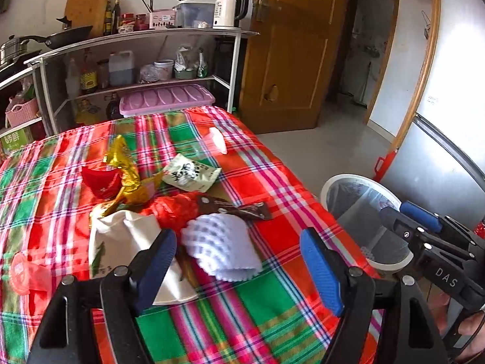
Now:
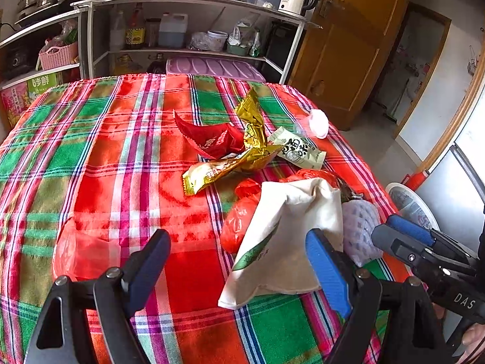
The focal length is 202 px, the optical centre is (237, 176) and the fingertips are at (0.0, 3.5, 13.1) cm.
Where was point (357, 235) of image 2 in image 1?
[199, 249]
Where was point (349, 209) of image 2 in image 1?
[192, 227]
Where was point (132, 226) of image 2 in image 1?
[57, 255]
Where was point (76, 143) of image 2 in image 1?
[29, 200]
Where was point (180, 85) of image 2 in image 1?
[102, 133]
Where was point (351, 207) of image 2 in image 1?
[194, 224]
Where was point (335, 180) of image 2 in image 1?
[195, 200]
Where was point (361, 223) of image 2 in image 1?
[205, 237]
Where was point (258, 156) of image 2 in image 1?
[132, 191]
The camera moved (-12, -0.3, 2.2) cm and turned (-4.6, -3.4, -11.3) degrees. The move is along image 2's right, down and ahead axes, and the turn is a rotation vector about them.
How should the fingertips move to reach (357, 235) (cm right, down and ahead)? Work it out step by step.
Match in image 1: (199, 249)
Lens distortion: too large to triangulate
Estimated depth ≈ 12.4 cm
Right of the camera ≈ 8.8 cm
Down from the camera ≈ 4.3 cm
Offset = (right, down, depth) - fingertips = (8.8, 4.3, 12.4) - (0.0, 3.5, 13.1) = (8.8, 0.8, -0.7) cm
Is that point where the fingertips would close? no
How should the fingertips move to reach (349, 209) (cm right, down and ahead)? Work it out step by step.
Match in image 1: (192, 227)
Lens distortion: too large to triangulate
Estimated depth ≈ 13.4 cm
Right of the camera ≈ 8.5 cm
Down from the camera ≈ 2.5 cm
Offset = (right, down, depth) - fingertips = (8.5, 2.5, 13.4) - (0.0, 3.5, 13.1) = (8.5, -1.0, 0.3) cm
Is that point where the fingertips would close? no
